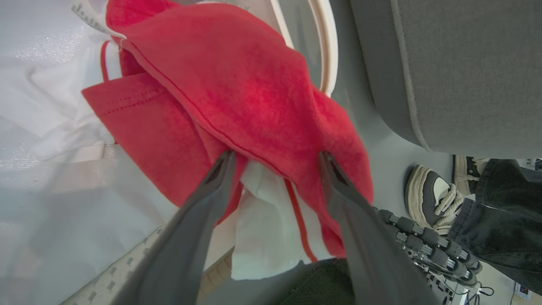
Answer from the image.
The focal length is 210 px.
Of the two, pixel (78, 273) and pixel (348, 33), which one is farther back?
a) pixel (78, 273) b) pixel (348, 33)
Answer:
b
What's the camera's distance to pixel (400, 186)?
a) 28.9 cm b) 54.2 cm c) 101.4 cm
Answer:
b
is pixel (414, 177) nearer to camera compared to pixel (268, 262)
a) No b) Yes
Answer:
a
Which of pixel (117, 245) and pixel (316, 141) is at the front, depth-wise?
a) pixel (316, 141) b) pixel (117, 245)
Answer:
a
